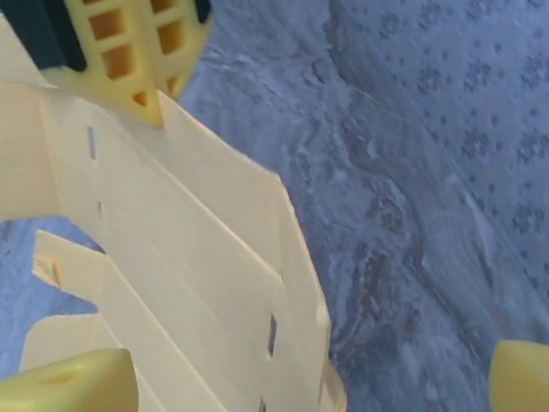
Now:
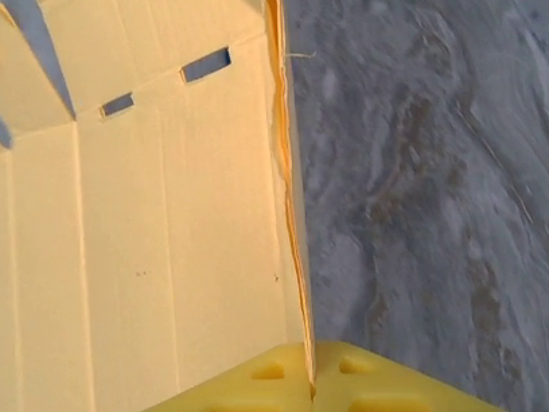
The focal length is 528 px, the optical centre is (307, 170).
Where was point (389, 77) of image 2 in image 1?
[351, 235]
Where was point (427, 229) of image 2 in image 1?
[388, 373]
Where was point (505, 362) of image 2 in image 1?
out of view
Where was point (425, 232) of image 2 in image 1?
[387, 375]
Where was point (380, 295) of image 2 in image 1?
out of view
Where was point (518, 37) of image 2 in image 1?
[459, 198]
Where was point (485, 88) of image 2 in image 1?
[433, 243]
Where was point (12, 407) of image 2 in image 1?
out of view
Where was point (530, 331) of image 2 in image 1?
out of view
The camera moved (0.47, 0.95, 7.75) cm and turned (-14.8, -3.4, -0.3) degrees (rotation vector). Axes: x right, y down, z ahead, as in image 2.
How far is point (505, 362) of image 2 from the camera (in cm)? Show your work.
In image 1: out of view, so can't triangulate
Depth ≈ 40.7 cm
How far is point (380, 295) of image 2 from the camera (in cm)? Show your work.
In image 1: out of view, so can't triangulate
Depth ≈ 40.0 cm
